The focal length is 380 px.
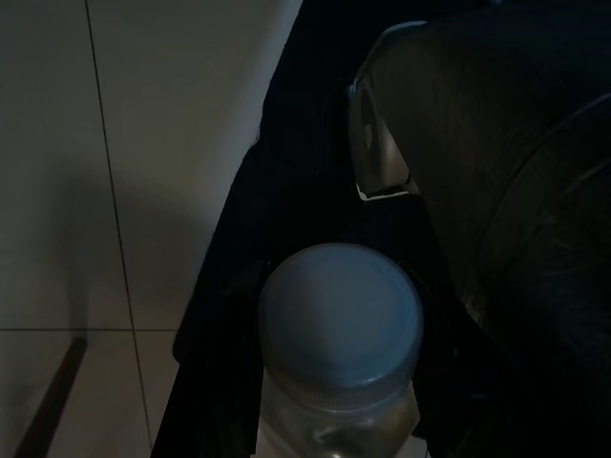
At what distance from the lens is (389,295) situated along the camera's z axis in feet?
0.276

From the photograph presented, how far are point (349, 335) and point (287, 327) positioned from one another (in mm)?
13

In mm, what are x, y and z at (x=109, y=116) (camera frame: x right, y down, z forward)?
(-247, -144, 474)

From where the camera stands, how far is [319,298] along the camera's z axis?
0.084 metres

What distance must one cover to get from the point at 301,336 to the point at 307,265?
0.017 m

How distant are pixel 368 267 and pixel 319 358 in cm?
2.4

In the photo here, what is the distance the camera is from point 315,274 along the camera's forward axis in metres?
0.088

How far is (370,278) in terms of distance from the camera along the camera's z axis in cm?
8.7

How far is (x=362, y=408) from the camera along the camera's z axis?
0.075 meters

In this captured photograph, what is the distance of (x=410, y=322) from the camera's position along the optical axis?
0.080 m

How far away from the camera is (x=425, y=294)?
0.083 metres

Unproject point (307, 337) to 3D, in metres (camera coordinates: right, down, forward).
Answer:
(0.000, 0.022, 0.079)

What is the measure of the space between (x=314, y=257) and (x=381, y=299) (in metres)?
0.018

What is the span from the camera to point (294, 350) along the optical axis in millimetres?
78
